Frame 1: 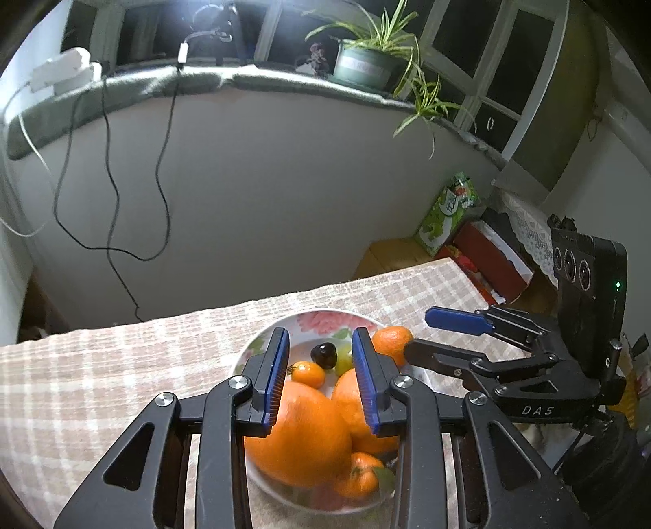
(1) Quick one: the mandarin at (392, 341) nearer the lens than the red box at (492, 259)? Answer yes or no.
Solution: yes
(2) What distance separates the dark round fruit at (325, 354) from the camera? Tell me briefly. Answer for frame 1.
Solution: 205 mm.
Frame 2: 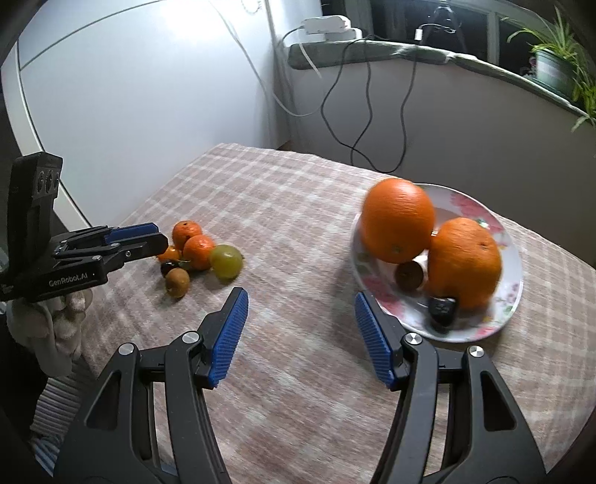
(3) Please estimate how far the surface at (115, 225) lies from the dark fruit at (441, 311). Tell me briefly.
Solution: About 518 mm, straight-line.
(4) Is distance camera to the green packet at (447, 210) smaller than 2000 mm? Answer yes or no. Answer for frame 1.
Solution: yes
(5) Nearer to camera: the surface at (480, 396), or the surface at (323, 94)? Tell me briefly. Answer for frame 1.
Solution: Going with the surface at (480, 396).
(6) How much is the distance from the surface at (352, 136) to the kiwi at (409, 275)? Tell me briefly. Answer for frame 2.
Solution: Approximately 496 mm.
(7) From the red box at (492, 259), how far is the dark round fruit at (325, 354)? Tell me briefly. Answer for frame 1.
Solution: Around 766 mm, point to point.
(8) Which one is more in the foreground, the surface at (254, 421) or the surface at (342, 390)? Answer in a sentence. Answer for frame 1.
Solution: That would be the surface at (254, 421).
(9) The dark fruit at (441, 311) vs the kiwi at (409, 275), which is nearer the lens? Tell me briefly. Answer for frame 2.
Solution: Going with the dark fruit.
